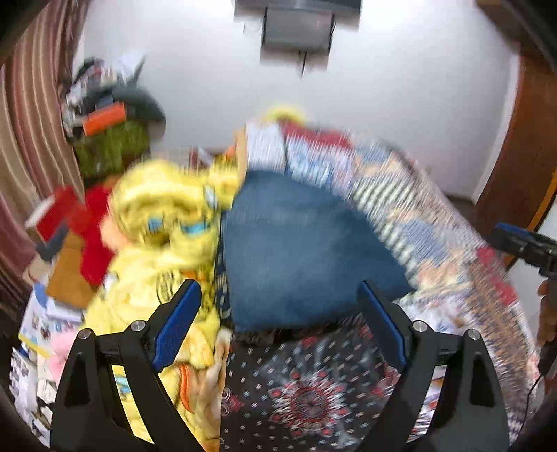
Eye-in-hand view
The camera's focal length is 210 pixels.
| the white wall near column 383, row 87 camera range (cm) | 110.8 |
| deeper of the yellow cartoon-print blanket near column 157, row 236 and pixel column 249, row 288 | yellow cartoon-print blanket near column 157, row 236 |
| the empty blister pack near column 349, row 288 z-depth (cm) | no empty blister pack in this image |
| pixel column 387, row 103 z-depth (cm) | 118.6 |
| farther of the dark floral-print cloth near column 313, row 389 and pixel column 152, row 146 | pixel column 152, row 146 |
